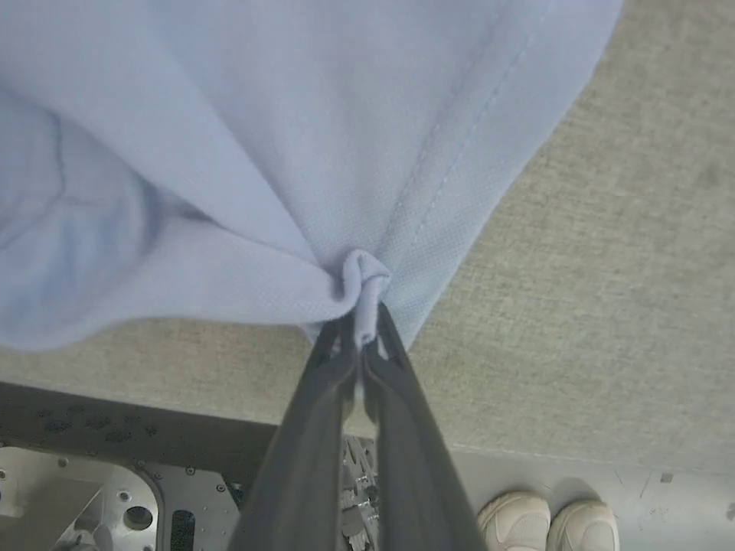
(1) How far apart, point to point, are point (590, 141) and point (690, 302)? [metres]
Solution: 0.058
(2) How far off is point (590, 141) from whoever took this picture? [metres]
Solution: 0.093
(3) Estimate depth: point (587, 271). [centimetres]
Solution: 10.5
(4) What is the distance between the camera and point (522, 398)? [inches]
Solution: 4.6
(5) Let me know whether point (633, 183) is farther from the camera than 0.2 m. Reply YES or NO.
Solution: NO.
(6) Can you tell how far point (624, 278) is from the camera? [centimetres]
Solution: 10.6
